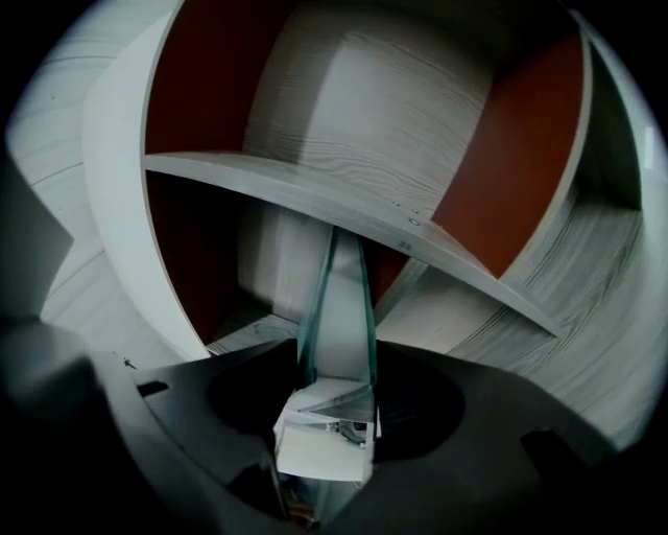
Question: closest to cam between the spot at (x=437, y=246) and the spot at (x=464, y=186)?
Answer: spot at (x=437, y=246)

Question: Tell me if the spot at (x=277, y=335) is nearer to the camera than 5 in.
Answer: no

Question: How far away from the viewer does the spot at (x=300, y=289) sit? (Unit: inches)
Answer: 11.2

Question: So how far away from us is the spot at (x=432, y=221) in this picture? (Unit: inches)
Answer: 7.0

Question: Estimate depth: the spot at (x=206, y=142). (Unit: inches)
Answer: 4.4

